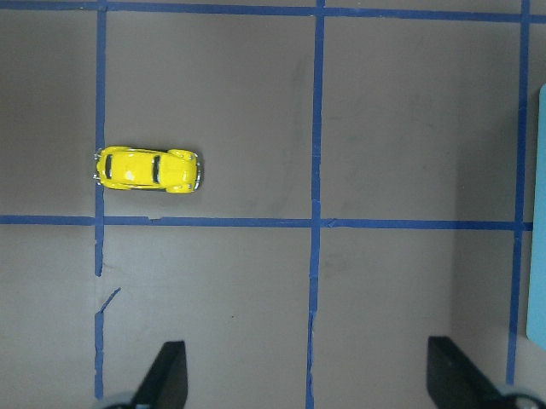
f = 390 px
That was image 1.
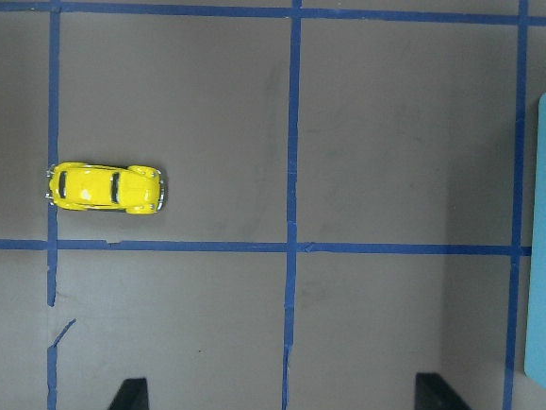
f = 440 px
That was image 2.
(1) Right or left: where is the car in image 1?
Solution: Left.
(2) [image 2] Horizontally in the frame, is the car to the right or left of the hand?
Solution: Left.
